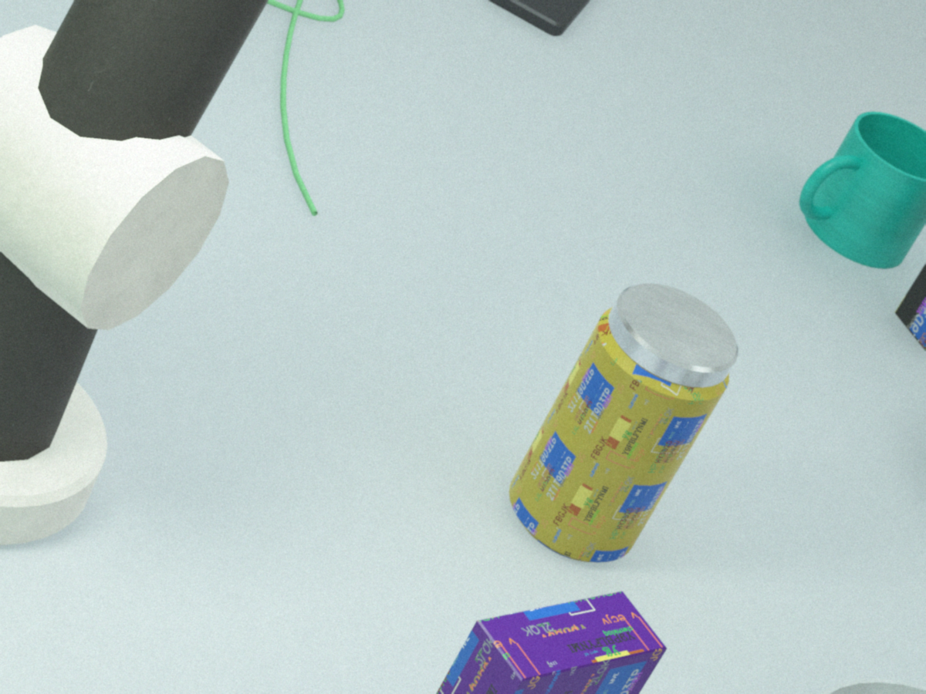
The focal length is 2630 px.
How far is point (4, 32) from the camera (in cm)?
170.8
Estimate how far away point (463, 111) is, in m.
1.861
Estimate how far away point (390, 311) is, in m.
1.637
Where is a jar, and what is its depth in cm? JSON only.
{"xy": [623, 422], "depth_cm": 145.2}
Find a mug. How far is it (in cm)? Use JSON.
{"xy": [870, 192], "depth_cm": 188.5}
